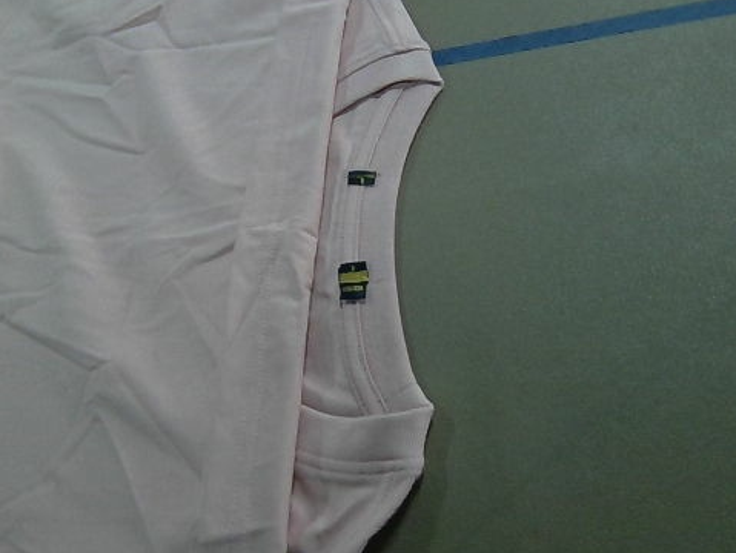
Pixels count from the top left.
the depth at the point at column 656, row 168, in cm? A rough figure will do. 28
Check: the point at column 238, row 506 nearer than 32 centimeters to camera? Yes.
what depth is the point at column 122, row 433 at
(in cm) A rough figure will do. 29
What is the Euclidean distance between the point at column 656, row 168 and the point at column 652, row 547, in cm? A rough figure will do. 14
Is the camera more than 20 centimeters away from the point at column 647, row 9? Yes.
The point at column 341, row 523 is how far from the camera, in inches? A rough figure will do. 10
